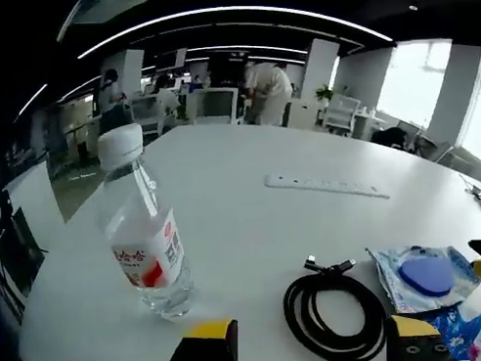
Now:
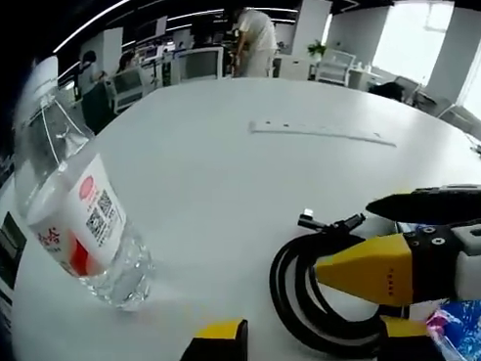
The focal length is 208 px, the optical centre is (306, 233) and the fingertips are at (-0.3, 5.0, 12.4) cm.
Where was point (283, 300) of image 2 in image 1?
[291, 320]
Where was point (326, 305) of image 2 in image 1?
[323, 325]
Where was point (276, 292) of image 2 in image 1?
[288, 315]
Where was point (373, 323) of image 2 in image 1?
[360, 338]
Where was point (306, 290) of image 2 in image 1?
[309, 314]
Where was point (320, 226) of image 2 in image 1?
[320, 268]
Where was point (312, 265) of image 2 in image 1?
[314, 297]
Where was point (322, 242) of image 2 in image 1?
[321, 280]
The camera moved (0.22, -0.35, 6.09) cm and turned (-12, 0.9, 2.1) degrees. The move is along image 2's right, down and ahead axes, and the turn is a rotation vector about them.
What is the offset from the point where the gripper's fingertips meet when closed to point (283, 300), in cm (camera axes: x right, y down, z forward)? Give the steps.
Match in image 1: (291, 320)
Lens distortion: too large to triangulate
Depth by eye ≈ 14.0 cm
Right of the camera ≈ -1.6 cm
Down from the camera ≈ 4.7 cm
From the fingertips = (right, down, depth) − fingertips = (-1.6, 4.7, 14.0) − (-0.3, 5.0, 12.4) = (-1.3, -0.3, 1.6) cm
Between the fingers? no
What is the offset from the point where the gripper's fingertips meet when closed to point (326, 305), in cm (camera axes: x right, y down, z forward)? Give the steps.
Match in image 1: (323, 325)
Lens distortion: too large to triangulate
Depth by eye ≈ 14.1 cm
Right of the camera ≈ 1.4 cm
Down from the camera ≈ 5.1 cm
From the fingertips = (right, down, depth) − fingertips = (1.4, 5.1, 14.1) − (-0.3, 5.0, 12.4) = (1.7, 0.1, 1.7) cm
Between the fingers? no
